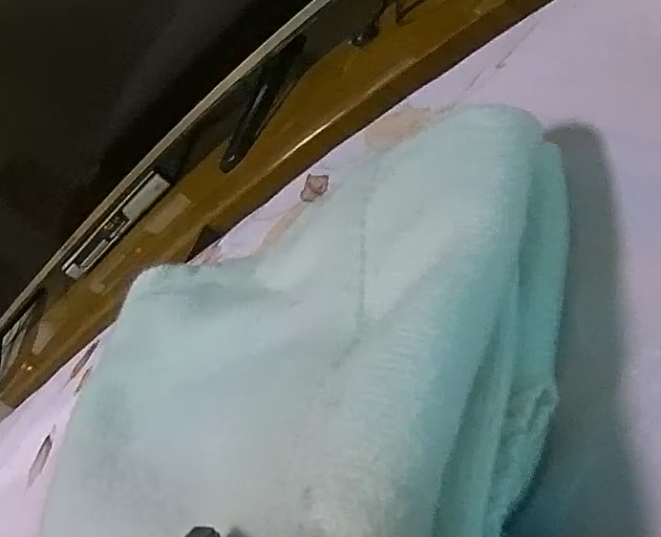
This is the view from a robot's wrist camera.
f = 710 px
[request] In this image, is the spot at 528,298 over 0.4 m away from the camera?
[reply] no
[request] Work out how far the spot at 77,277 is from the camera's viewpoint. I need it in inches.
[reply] The spot at 77,277 sits about 44.9 in away.
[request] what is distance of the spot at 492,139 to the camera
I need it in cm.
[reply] 17.3 cm.
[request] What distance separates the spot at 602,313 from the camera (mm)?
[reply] It's about 162 mm away.
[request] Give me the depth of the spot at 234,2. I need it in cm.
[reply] It's about 77.1 cm away.
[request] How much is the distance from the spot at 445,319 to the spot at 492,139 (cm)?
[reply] Roughly 6.1 cm in a straight line.
